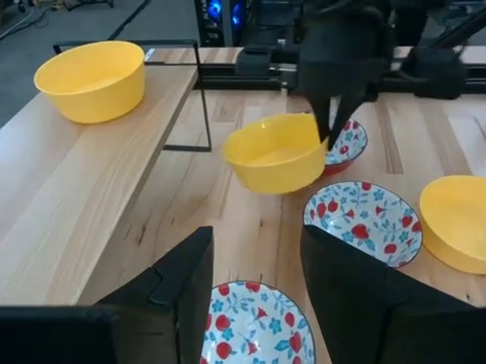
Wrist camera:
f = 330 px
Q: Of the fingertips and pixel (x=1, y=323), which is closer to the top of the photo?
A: the fingertips
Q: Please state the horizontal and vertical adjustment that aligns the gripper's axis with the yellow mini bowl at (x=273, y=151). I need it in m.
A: right: 0.044 metres and down: 0.046 metres
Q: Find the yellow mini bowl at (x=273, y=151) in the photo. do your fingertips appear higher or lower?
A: lower
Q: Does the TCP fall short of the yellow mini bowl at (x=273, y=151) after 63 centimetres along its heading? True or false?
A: false
